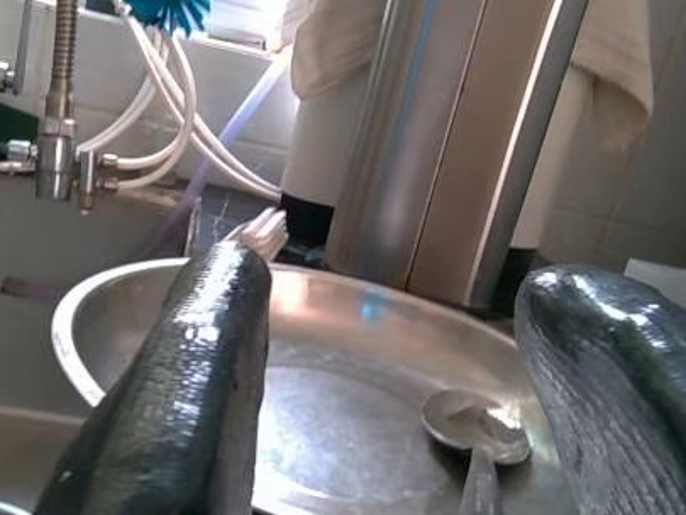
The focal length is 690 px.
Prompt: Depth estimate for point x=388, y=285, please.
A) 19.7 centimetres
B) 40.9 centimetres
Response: B) 40.9 centimetres

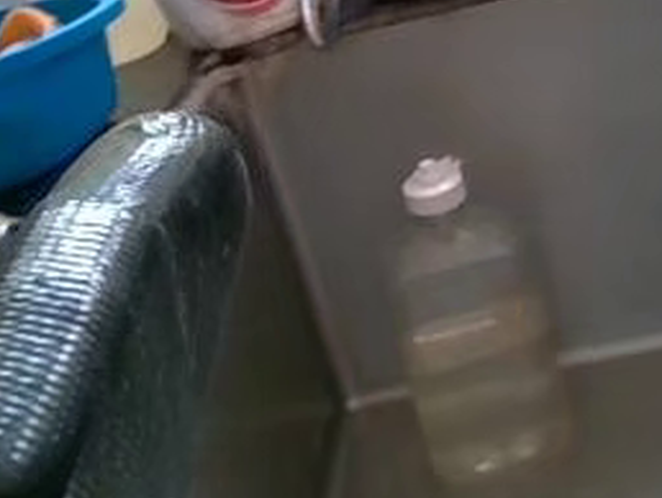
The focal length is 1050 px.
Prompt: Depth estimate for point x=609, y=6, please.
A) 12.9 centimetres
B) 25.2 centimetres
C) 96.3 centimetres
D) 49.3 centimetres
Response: D) 49.3 centimetres

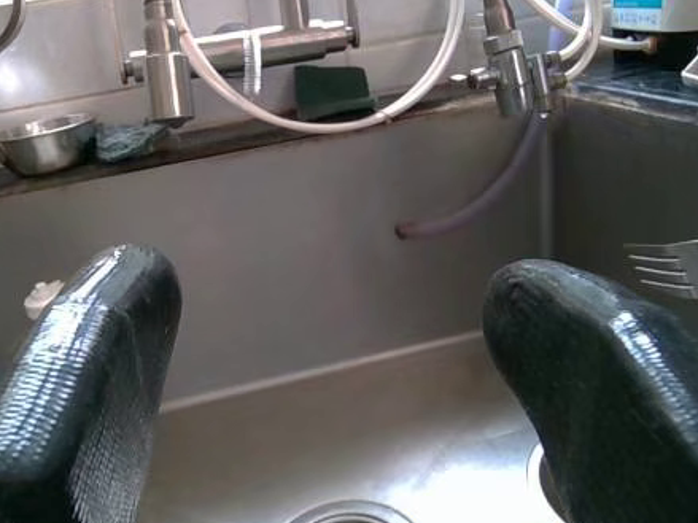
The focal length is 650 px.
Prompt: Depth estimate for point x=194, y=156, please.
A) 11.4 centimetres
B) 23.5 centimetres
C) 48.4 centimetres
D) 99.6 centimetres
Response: C) 48.4 centimetres

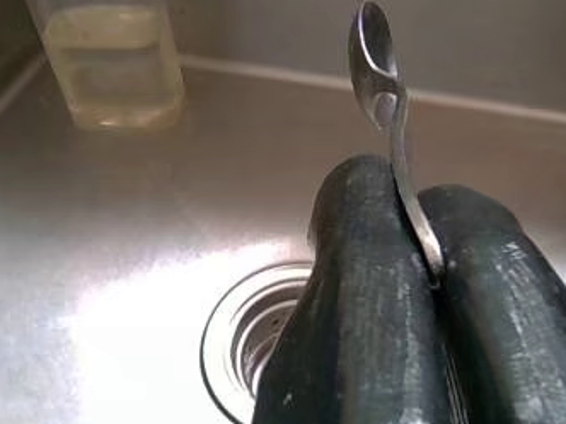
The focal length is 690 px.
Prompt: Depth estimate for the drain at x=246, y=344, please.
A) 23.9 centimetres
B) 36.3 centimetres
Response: B) 36.3 centimetres

